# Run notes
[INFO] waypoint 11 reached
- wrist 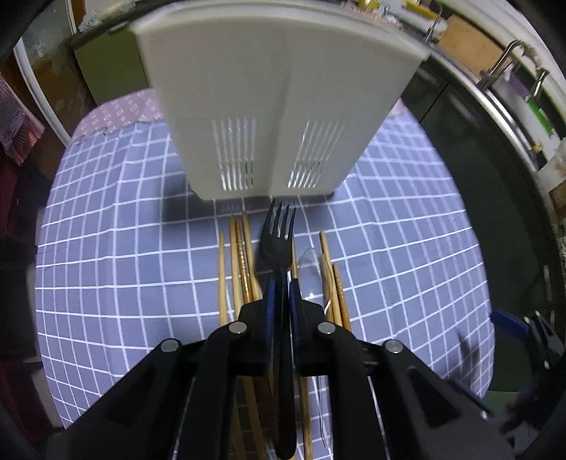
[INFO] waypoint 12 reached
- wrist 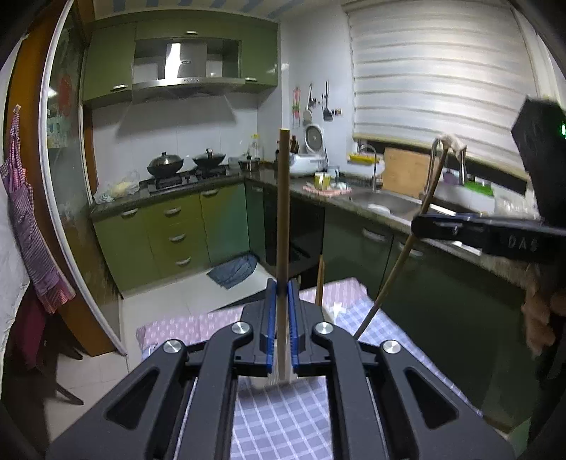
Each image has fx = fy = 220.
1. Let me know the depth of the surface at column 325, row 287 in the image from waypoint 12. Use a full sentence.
The camera is separated from the surface at column 325, row 287 in the image from waypoint 12 by 61.0 centimetres.
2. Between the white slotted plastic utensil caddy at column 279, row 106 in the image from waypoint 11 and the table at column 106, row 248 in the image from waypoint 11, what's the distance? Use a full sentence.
From the white slotted plastic utensil caddy at column 279, row 106 in the image from waypoint 11 to the table at column 106, row 248 in the image from waypoint 11 it is 19.7 centimetres.
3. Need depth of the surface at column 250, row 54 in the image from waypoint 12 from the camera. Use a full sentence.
The surface at column 250, row 54 in the image from waypoint 12 sits 148.6 centimetres from the camera.
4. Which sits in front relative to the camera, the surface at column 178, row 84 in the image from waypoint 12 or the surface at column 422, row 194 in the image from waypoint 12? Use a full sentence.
Looking at the surface at column 178, row 84 in the image from waypoint 12 and the surface at column 422, row 194 in the image from waypoint 12, what sits nearer the lens is the surface at column 422, row 194 in the image from waypoint 12.
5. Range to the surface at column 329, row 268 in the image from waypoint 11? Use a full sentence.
The estimated depth of the surface at column 329, row 268 in the image from waypoint 11 from the camera is 18.3 centimetres.
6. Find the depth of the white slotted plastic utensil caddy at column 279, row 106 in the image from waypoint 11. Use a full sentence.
The depth of the white slotted plastic utensil caddy at column 279, row 106 in the image from waypoint 11 is 10.1 centimetres.
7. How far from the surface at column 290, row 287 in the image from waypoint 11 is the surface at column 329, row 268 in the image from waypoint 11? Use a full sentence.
In the real scene, the surface at column 329, row 268 in the image from waypoint 11 and the surface at column 290, row 287 in the image from waypoint 11 are separated by 7.9 centimetres, point to point.
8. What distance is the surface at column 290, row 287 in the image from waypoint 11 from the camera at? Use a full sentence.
From the lens, the surface at column 290, row 287 in the image from waypoint 11 is about 11.3 centimetres away.
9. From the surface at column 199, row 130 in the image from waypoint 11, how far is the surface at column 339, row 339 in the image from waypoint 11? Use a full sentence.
As the crow flies, the surface at column 199, row 130 in the image from waypoint 11 to the surface at column 339, row 339 in the image from waypoint 11 is 12.6 centimetres.
